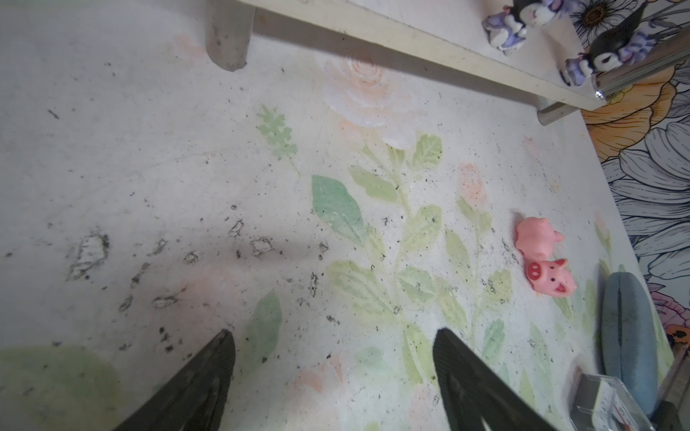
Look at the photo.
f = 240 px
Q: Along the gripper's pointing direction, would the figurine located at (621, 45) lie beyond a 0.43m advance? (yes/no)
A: no
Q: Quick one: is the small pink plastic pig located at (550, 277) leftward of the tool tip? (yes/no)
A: no
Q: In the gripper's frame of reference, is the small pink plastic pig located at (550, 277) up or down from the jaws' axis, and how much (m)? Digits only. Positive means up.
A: -0.08
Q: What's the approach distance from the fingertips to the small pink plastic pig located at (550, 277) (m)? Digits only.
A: 0.12
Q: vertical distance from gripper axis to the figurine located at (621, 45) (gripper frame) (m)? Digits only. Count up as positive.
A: 0.11
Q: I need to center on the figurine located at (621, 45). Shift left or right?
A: right
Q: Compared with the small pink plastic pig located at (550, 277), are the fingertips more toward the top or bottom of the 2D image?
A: bottom
